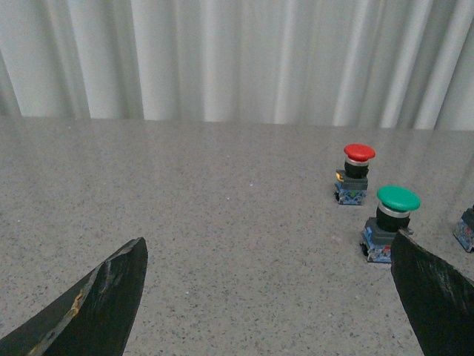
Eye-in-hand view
Q1. how far forward along the gripper's pointing direction is the red-capped button relative to the finger tips
(a) 5.2 inches
(b) 10.3 inches
A1. (b)

Q2. If I wanted my jaws lined up with the red-capped button, how far would I slide sideways?
(a) right: 5.7 inches
(b) left: 5.7 inches
A2. (a)

